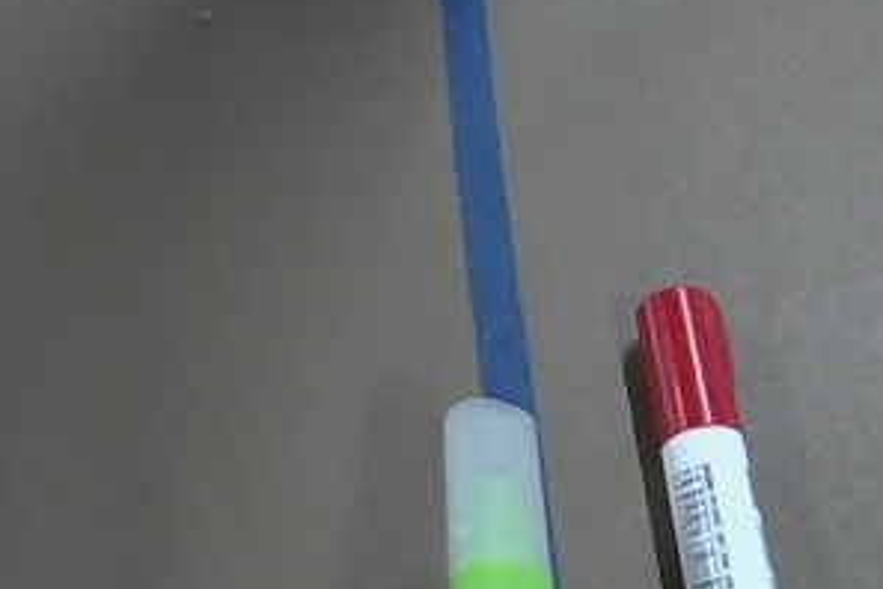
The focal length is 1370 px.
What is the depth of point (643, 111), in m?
0.298
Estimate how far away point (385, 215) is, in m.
0.290
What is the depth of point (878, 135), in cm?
28.9
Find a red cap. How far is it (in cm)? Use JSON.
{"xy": [679, 322], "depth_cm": 25.7}
